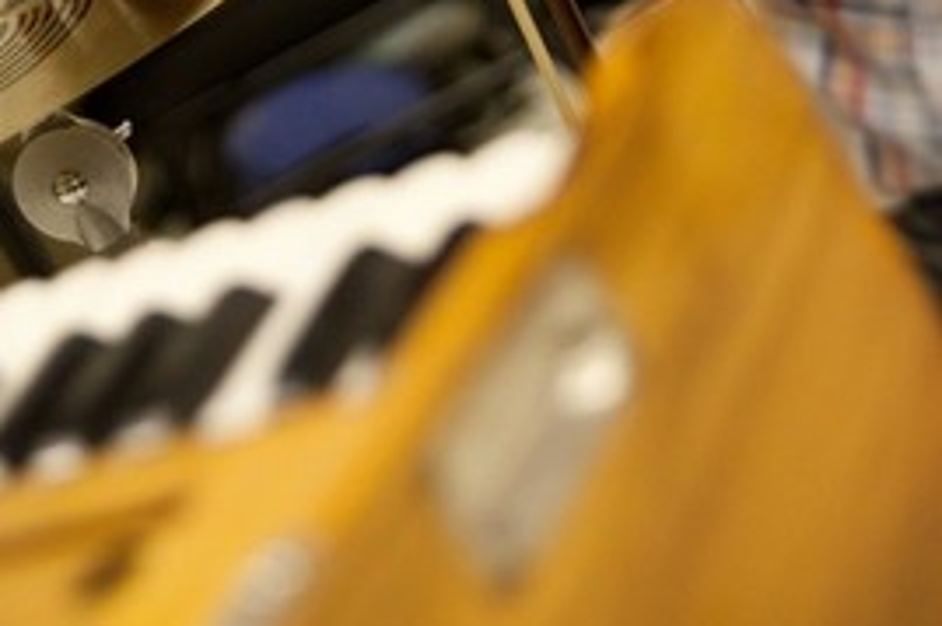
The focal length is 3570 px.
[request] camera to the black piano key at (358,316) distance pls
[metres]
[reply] Roughly 0.978 metres.
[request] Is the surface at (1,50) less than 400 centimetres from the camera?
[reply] Yep
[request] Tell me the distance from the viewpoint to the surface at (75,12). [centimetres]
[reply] The depth is 162.4 centimetres.
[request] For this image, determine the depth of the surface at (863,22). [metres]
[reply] About 1.084 metres.
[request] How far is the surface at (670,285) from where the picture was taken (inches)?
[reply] Looks like 36.9 inches.
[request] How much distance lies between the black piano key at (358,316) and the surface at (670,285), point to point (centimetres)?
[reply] Approximately 9.3 centimetres.
